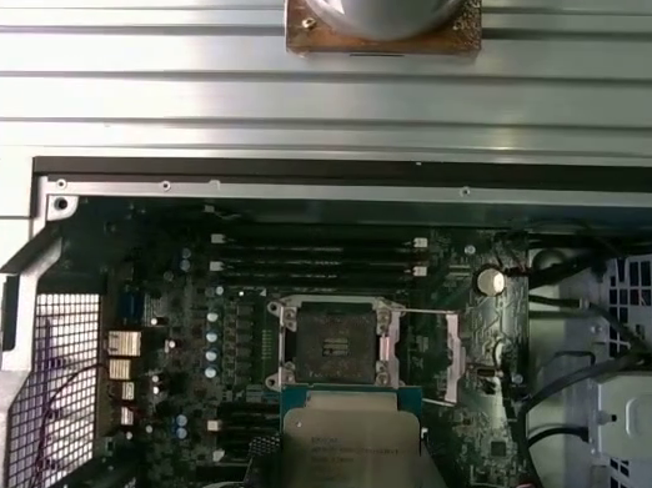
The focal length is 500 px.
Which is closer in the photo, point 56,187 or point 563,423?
point 56,187

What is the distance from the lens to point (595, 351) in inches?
14.73

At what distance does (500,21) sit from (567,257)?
20.1 cm

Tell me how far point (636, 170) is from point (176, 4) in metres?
0.372

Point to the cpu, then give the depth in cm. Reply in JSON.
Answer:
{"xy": [349, 464], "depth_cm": 15.0}

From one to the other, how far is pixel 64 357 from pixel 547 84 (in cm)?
40.9

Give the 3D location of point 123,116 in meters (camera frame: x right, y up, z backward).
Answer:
(-0.168, 0.106, -0.411)

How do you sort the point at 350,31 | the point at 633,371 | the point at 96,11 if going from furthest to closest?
the point at 96,11 → the point at 350,31 → the point at 633,371

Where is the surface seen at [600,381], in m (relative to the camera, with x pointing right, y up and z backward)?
(0.160, -0.080, -0.285)

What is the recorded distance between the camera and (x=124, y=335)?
1.122 feet

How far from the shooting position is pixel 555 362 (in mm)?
374

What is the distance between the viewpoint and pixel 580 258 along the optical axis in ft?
1.247

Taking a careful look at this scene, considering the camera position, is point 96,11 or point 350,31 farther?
point 96,11

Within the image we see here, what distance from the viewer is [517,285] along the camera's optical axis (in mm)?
370

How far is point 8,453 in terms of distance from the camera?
0.221 metres

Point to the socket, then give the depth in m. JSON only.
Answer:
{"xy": [336, 343], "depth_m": 0.365}

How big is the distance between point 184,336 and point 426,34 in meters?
0.305

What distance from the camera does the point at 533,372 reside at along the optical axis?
37.1cm

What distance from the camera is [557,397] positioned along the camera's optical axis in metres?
0.373
